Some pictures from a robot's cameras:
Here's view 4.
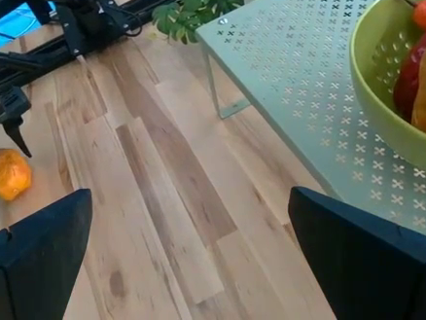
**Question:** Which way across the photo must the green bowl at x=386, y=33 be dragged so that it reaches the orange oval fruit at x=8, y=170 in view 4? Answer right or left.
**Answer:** left

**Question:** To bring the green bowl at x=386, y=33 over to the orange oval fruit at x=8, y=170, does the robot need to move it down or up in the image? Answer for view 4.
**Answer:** down

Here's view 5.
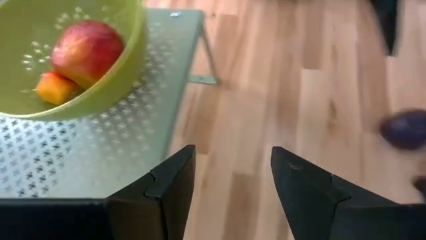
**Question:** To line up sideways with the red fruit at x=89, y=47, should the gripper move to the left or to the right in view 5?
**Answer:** left

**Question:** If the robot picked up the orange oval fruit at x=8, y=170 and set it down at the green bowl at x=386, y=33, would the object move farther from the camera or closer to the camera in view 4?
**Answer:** closer

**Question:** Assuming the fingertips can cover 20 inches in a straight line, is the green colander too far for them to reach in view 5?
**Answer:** no

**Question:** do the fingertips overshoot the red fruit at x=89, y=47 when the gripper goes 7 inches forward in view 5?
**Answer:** yes

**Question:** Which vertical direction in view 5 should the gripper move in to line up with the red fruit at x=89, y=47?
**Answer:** up

